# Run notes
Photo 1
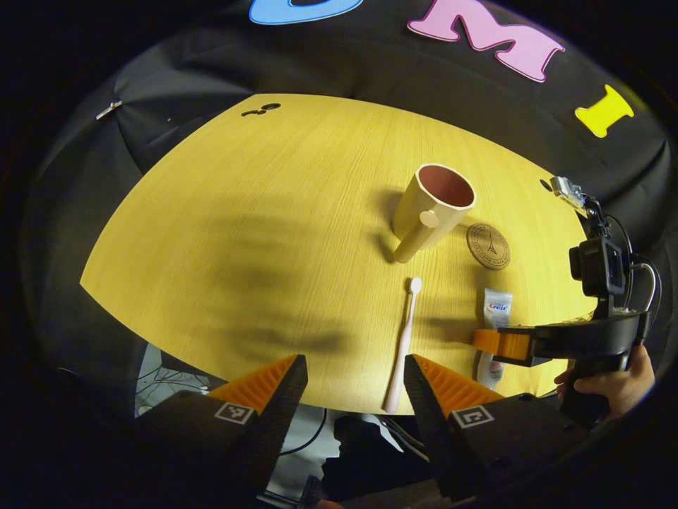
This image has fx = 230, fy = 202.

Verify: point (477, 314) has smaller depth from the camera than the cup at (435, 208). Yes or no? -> No.
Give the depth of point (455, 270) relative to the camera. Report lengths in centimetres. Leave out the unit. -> 27.8
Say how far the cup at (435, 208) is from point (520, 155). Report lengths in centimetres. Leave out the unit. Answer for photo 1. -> 66.9
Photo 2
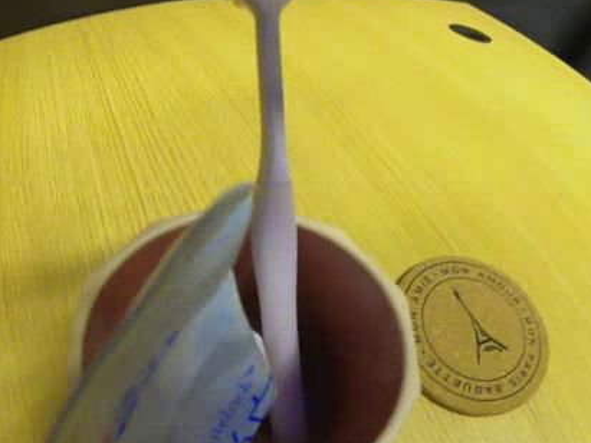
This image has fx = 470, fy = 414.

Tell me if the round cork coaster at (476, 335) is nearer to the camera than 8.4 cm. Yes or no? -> No.
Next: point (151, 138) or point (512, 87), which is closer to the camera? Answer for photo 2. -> point (151, 138)
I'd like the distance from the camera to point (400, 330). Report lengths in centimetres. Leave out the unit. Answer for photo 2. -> 10.2
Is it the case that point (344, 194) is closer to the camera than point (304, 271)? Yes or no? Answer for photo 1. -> No.
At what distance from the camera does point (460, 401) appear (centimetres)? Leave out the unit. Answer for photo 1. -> 7.1
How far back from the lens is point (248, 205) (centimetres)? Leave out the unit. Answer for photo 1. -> 29.7
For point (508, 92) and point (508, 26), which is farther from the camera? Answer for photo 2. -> point (508, 26)
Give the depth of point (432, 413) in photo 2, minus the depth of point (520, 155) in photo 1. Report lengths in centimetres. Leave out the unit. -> -32.6
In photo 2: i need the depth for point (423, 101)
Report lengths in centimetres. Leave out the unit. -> 36.1
